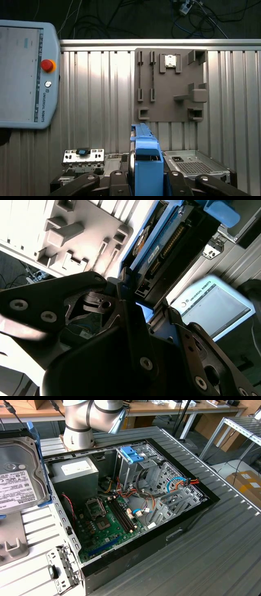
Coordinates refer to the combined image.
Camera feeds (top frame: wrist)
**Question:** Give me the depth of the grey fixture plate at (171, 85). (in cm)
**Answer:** 47.7 cm

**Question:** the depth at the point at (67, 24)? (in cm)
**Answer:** 131.0 cm

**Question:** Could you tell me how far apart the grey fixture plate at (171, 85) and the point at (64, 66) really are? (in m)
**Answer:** 0.320 m

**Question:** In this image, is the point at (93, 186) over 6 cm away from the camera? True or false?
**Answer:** True

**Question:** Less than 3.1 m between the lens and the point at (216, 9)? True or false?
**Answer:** True

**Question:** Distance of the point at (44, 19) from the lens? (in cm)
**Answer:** 131.1 cm

